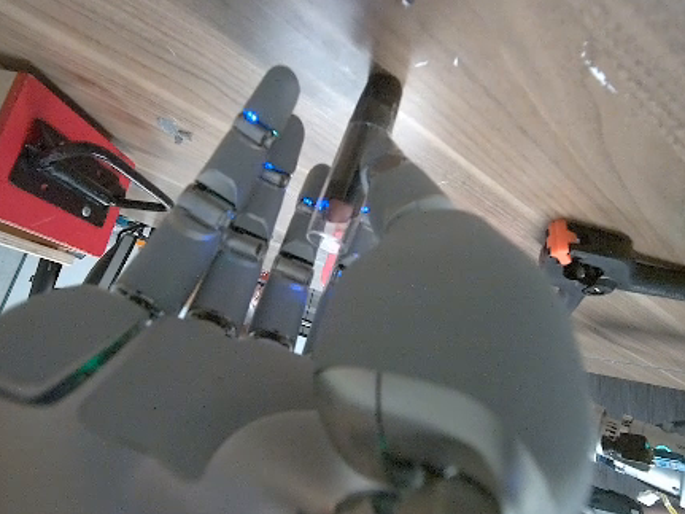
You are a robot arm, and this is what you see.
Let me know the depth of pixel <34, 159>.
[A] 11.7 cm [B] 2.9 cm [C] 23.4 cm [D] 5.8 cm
C
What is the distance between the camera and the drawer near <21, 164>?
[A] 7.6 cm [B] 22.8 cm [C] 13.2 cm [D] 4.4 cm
B
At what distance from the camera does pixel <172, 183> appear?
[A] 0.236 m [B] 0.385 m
B
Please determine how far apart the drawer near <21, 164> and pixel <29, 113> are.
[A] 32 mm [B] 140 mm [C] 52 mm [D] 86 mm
A
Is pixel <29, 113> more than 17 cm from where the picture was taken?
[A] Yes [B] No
A
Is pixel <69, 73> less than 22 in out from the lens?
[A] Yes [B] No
A
